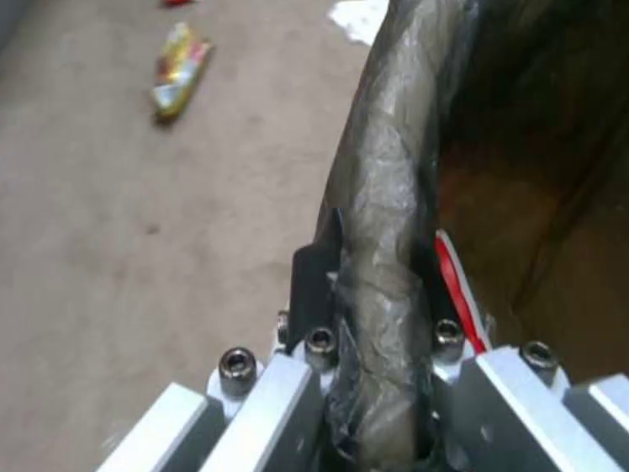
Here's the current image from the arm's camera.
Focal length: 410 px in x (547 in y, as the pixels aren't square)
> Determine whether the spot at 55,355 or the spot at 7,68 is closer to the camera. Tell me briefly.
The spot at 55,355, by the look of it.
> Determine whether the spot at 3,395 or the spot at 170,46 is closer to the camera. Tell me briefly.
The spot at 3,395, by the look of it.
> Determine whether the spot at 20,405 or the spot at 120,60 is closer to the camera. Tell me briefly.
The spot at 20,405, by the look of it.
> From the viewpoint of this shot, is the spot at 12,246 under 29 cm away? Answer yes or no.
no
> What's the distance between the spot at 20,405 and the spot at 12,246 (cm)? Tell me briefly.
Approximately 18.2 cm.
